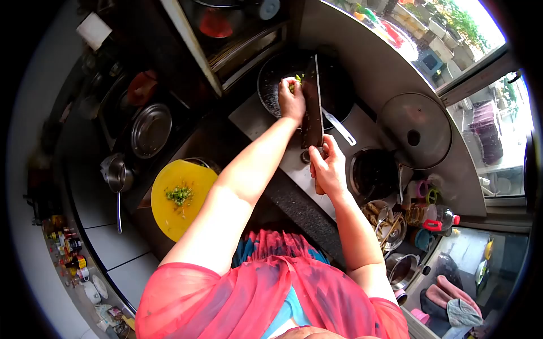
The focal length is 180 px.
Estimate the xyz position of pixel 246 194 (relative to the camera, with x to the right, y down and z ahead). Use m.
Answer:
(-0.047, 0.037, 0.309)

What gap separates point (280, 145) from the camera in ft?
1.165

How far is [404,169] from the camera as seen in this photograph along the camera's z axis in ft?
2.262

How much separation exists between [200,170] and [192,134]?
15.8 centimetres

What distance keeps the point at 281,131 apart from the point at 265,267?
0.862 feet

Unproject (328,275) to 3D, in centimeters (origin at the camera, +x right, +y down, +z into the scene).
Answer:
(9.6, 17.7, 25.3)

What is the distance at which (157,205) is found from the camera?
0.618 m

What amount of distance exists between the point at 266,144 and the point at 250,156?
0.039 m

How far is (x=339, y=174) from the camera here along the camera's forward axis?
32.2cm

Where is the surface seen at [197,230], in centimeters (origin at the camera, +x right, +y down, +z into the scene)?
(-10.9, 8.3, 22.7)

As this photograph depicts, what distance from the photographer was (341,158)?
0.334m

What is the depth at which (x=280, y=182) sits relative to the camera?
624 mm

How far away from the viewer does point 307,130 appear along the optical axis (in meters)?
0.392

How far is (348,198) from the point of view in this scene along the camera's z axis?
32.1 cm

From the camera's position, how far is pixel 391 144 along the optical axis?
0.590 m
